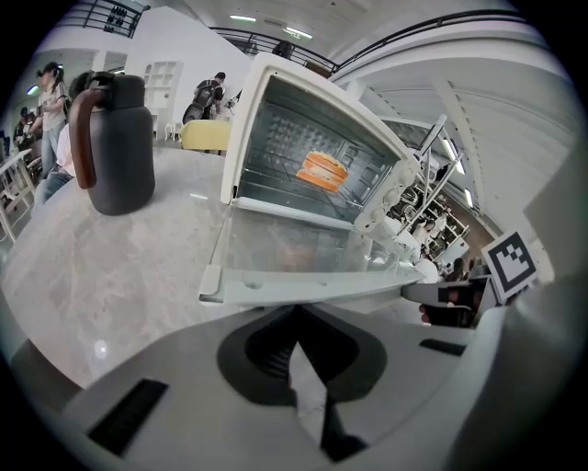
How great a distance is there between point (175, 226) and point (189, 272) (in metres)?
0.092

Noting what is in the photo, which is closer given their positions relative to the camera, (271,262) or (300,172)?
(271,262)

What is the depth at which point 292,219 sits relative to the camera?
13.03 inches

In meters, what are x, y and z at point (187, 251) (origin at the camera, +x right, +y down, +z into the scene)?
(-0.150, 0.026, 0.166)

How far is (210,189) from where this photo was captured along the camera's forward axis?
0.953 feet

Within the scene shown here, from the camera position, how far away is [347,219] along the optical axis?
0.383m

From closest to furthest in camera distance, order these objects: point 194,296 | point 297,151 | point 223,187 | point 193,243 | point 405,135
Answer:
point 194,296, point 193,243, point 223,187, point 297,151, point 405,135

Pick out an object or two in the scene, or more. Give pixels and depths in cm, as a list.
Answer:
- orange bun (321, 171): 29.3 cm

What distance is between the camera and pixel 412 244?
1.753m

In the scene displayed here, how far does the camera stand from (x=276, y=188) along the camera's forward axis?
30.5 cm

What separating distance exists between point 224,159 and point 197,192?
0.927 ft

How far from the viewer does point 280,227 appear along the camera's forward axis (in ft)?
0.953

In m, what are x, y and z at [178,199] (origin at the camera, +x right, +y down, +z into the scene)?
(-0.234, -0.069, 0.227)

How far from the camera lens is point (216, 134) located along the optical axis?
1056 millimetres

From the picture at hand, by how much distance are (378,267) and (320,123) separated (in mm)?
363

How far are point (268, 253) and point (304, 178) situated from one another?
0.616 feet

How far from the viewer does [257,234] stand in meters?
0.249

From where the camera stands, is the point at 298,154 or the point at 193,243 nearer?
the point at 193,243
